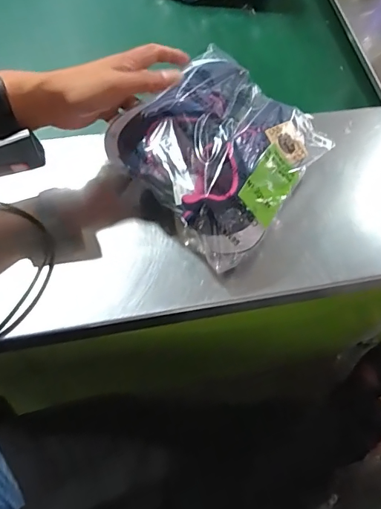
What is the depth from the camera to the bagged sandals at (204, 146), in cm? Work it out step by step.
Opposite edges: (117, 116), (256, 246)
Physical size parallel to the image plane ≈ 20.7 cm
Size in the image = √((256 - 117)² + (246 - 116)²) = 190 px
Focal length ≈ 420 px
Depth = focal length × physical size / size in the image = 420 × 20.7 / 190 = 45.8 cm
